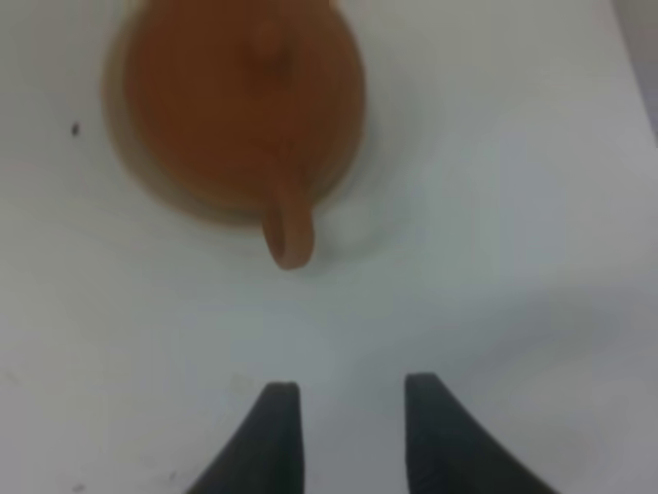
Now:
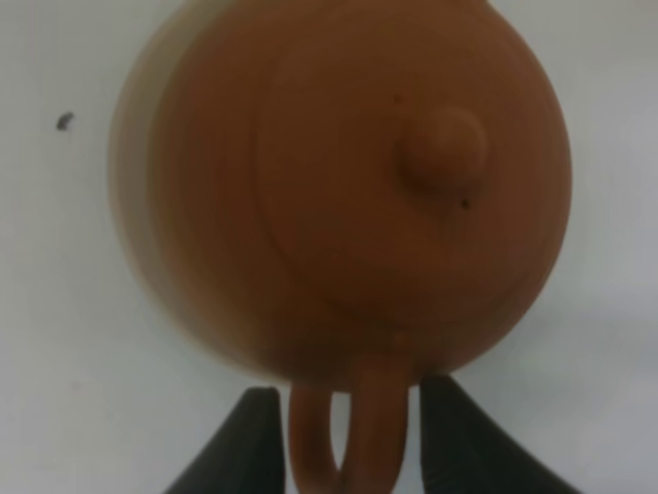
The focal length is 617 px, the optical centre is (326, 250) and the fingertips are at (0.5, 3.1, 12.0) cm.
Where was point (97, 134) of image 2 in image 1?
[96, 129]
